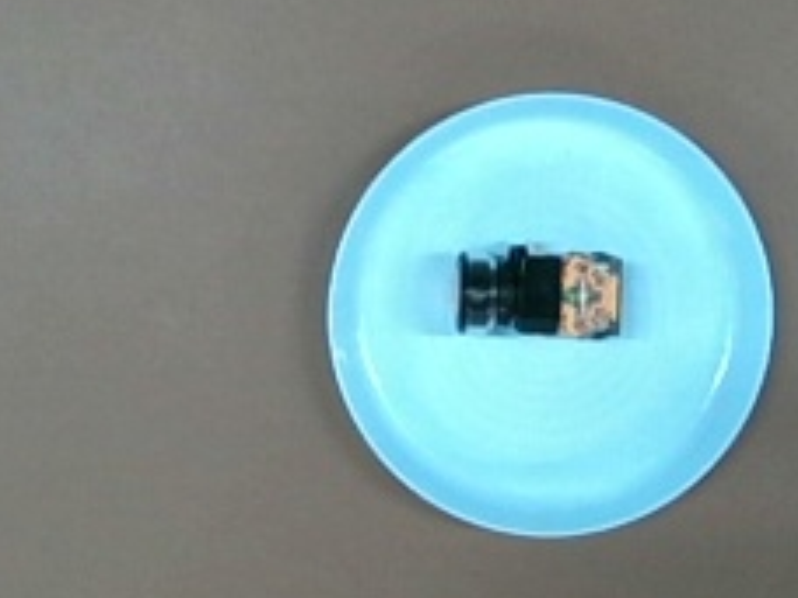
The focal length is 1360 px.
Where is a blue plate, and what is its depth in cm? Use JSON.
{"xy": [523, 435], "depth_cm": 58.4}
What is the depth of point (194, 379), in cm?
58.3
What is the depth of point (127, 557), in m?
0.59
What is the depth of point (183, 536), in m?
0.59
